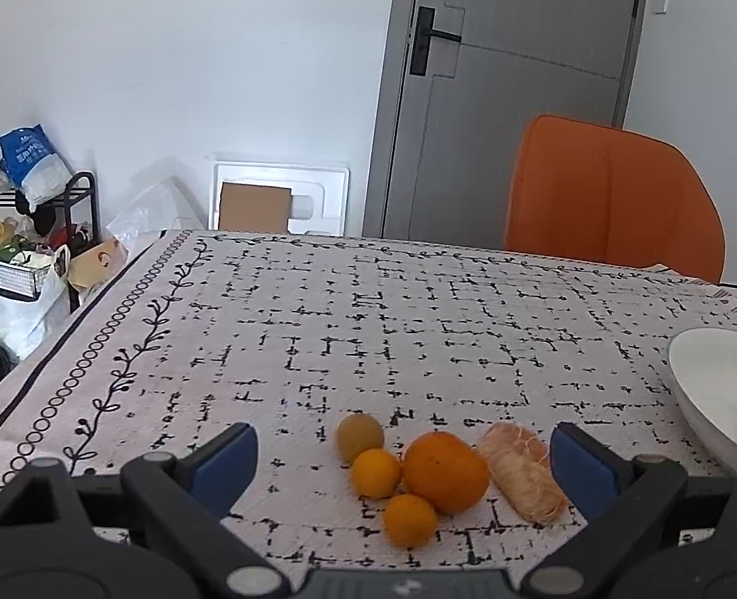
What's the depth of the grey door @ (523, 39) in this frame? (in centimeters)
Answer: about 153.3 cm
What's the depth of the orange chair @ (613, 198) in this frame? (in centimeters)
Answer: about 84.3 cm
What's the depth of the brownish-green kiwi @ (361, 438) in this frame? (in centimeters)
Answer: about 26.1 cm
What's the depth of the white bowl @ (717, 365) in this frame? (in centimeters)
Answer: about 35.3 cm
What's the depth of the spot at (677, 426) in this frame? (in centimeters)
Answer: about 30.8 cm
What's the depth of the shoe rack @ (23, 233) in this frame? (in centimeters)
Answer: about 155.2 cm
Are the camera and the spot at (514, 224) separated by more than 200 cm? Answer yes or no.
Answer: no
